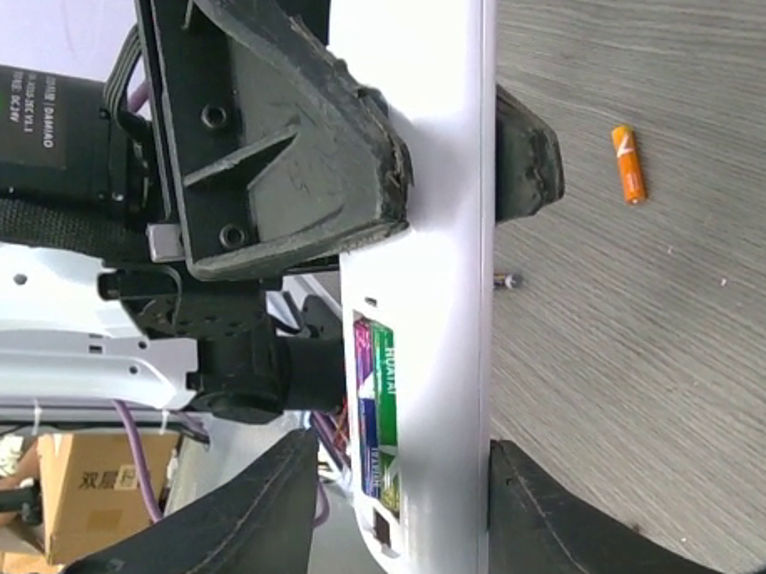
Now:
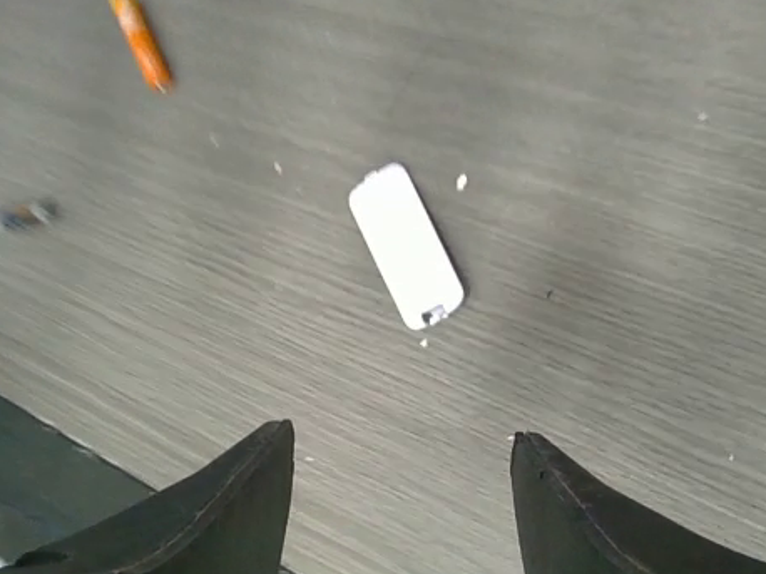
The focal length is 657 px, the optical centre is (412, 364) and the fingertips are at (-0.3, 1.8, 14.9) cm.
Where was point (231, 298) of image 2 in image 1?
[649, 381]
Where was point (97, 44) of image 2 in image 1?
[592, 164]
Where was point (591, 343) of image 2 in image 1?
out of view
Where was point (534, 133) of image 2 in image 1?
out of view
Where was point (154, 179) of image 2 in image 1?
[608, 272]
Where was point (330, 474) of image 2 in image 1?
[699, 558]
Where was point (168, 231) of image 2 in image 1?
[608, 315]
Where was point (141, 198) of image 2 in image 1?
[592, 285]
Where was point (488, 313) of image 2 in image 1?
out of view
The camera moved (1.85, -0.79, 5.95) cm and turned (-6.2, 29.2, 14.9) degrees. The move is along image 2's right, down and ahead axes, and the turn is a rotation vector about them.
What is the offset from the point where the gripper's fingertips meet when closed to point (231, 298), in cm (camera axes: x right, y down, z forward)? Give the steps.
In image 1: (649, 381)
Lens distortion: small
Corrected for the turn = (649, 381) rotated by (6.2, -29.2, -14.9) degrees = (295, 294)
Shift in x = 295 - 231 = 64 px
Pixels from centre = 295 - 412 = -117 px
Depth = (focal length * move right - pixels from centre * move ahead) / shift = (657 * 1.85 - (-117) * 5.95) / 64 = (1215.45 - (-696.15)) / 64 = 1911.6 / 64 = 29.9 cm
Right of the camera = (x - centre x) * depth / focal length = (231 - 412) * 29.9 / 657 = -8.2 cm
Down from the camera = (y - centre y) * depth / focal length = (298 - 364) * 29.9 / 657 = -3.0 cm
From the fingertips = (right, down, depth) - fingertips = (-8.2, -3.0, 29.9) - (-0.3, 1.8, 14.9) = (-7.9, -4.8, 15.0) cm
Between the fingers? no
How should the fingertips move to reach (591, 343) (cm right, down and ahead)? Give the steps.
In image 1: out of view, so can't triangulate
Depth ≈ 23.0 cm
Right of the camera = (x - centre x) * depth / focal length = (591 - 412) * 23.0 / 657 = 6.3 cm
Down from the camera = (y - centre y) * depth / focal length = (343 - 364) * 23.0 / 657 = -0.7 cm
From the fingertips = (right, down, depth) - fingertips = (6.3, -0.7, 23.0) - (-0.3, 1.8, 14.9) = (6.6, -2.5, 8.1) cm
Between the fingers? no
